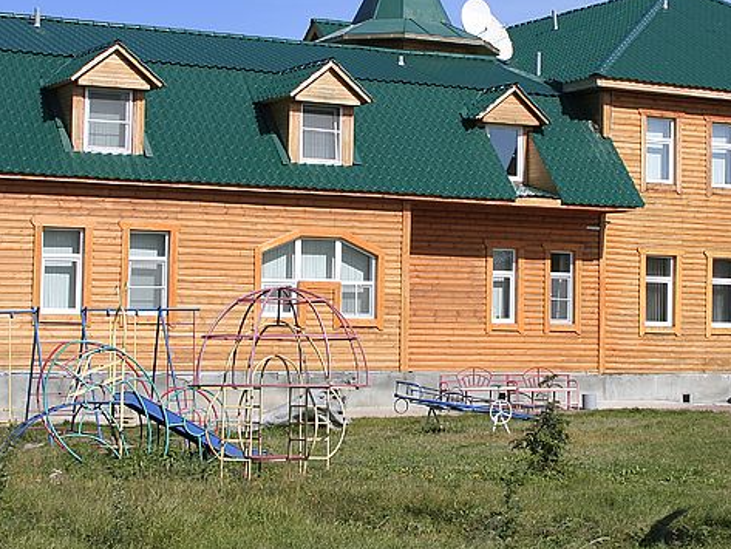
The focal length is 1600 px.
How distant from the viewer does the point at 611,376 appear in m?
34.2

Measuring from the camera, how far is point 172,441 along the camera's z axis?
23.4 m

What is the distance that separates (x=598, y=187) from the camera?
33106 mm

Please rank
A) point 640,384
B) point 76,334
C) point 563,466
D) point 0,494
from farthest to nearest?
point 640,384, point 76,334, point 563,466, point 0,494

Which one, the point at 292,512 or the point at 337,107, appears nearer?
the point at 292,512

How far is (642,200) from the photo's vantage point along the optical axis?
33.8m

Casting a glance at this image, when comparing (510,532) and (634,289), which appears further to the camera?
(634,289)

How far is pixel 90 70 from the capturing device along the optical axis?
93.8ft

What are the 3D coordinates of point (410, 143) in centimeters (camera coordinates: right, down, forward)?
(90, -265, 3220)

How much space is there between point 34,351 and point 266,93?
27.8 ft

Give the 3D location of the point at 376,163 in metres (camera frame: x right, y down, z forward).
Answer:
(0.21, -2.20, 31.60)

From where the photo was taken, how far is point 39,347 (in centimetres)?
2808

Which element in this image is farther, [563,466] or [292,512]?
[563,466]

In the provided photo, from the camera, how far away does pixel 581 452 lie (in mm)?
22620

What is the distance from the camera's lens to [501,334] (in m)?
33.4

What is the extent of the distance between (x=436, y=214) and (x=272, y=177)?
4060 millimetres

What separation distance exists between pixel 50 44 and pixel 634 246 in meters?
13.1

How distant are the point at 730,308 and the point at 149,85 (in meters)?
14.6

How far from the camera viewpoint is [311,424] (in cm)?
2552

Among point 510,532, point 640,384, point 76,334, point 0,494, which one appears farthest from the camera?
point 640,384

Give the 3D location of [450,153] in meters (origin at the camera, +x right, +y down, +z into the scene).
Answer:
(1.72, -2.44, 32.36)

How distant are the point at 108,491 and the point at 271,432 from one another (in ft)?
30.5

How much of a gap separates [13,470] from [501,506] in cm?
557
